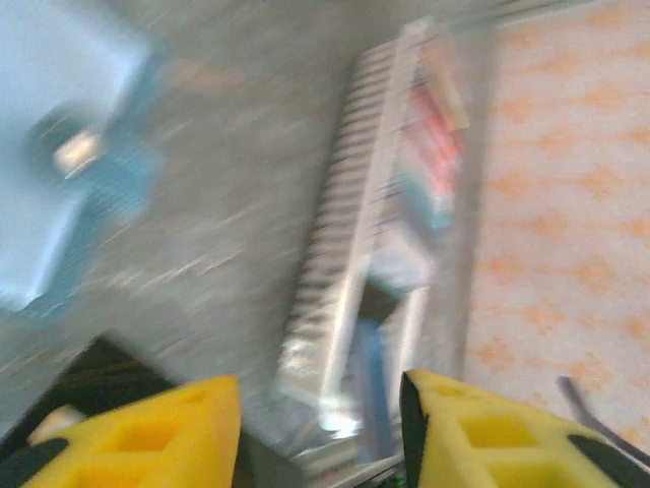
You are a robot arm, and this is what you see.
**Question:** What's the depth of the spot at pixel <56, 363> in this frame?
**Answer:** About 136mm

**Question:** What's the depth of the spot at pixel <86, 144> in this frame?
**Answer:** About 118mm

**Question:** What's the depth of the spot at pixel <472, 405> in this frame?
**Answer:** About 72mm

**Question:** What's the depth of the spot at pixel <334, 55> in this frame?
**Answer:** About 267mm

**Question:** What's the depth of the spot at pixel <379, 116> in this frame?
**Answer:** About 255mm

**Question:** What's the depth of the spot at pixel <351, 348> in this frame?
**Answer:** About 231mm

